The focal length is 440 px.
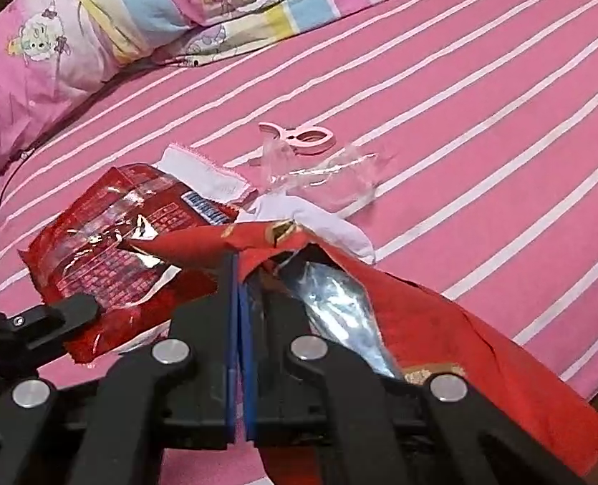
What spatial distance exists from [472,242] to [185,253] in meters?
0.282

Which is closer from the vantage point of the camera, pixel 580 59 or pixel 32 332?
pixel 32 332

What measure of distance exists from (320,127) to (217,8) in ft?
0.985

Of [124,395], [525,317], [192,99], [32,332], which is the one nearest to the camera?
[124,395]

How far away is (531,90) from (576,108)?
0.200 ft

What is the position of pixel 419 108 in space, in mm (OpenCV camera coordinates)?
(138, -145, 466)

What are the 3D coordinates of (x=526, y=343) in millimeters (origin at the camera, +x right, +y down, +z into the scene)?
(184, 88, 318)

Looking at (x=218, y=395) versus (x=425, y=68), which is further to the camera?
(x=425, y=68)

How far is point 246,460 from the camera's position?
0.324m

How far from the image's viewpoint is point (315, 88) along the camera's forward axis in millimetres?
533

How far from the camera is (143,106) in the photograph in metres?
0.623

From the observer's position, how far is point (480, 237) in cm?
36.1

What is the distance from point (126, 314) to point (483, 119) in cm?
40.0

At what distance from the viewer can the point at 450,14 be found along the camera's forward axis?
1.784 ft

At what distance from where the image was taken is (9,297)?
0.473 m

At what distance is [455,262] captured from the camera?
357 millimetres

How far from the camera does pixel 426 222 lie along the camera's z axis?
0.387 m
